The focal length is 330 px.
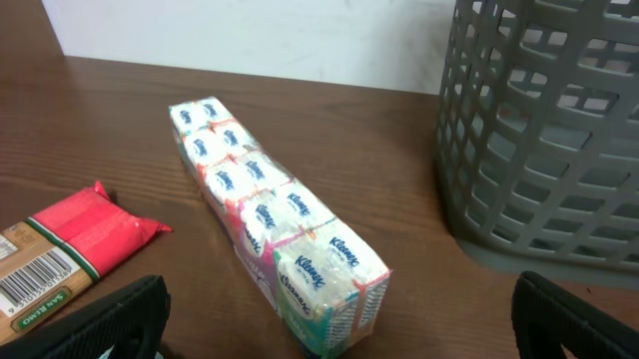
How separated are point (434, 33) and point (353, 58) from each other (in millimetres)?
136

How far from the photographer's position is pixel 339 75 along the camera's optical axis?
0.586 meters

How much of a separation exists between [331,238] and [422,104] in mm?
412

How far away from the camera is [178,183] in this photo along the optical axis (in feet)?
1.143

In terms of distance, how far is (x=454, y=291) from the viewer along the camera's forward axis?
0.264 m

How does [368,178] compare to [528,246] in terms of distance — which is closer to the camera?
[528,246]

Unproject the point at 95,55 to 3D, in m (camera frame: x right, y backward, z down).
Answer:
(-0.441, -0.624, -0.243)

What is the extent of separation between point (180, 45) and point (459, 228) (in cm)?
56.8

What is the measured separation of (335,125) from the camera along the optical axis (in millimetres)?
471

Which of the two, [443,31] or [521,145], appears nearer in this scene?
[521,145]

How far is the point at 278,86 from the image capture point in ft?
1.866

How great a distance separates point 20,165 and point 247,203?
313 millimetres

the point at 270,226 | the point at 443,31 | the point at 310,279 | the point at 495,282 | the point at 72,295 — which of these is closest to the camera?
the point at 310,279

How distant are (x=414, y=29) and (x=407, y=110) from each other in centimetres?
13.2

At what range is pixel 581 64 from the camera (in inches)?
6.15

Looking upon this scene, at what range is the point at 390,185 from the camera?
0.367 m

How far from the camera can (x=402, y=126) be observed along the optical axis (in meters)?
0.480

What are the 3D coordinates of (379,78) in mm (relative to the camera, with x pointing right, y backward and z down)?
(103, -579, -182)

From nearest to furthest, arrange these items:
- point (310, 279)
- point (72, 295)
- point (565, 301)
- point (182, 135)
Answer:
point (565, 301) < point (310, 279) < point (72, 295) < point (182, 135)

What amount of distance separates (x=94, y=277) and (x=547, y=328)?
28.3 centimetres

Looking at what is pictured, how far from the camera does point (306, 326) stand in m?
0.186

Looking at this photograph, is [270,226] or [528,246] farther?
[528,246]

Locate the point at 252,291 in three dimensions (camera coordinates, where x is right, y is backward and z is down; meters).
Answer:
(-0.055, -0.254, 0.088)
